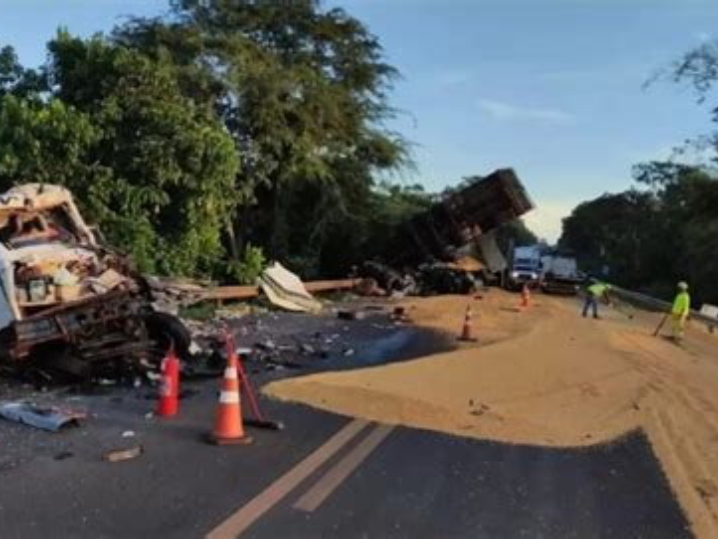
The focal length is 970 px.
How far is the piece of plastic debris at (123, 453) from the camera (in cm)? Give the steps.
Edges: (105, 458), (142, 451)
Real size ≈ 28.7 cm
Size in the image = sqrt((142 - 105)^2 + (458 - 451)^2) = 38 px
Depth = focal length * real size / size in the image = 970 * 28.7 / 38 = 732.6 cm
